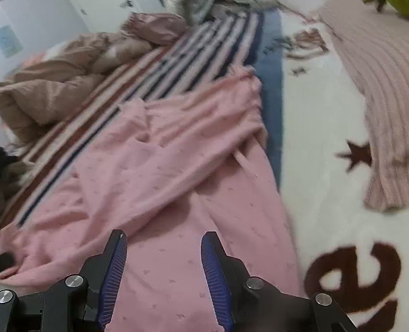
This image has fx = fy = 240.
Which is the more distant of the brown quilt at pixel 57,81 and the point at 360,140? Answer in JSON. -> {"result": "brown quilt at pixel 57,81"}
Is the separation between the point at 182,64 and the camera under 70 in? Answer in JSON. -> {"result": true}
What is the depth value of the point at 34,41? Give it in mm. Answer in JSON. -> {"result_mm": 2112}
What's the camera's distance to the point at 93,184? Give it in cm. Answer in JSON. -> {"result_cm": 29.7}
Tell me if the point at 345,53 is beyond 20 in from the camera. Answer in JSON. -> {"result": false}
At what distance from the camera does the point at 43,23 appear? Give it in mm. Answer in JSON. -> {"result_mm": 2213}
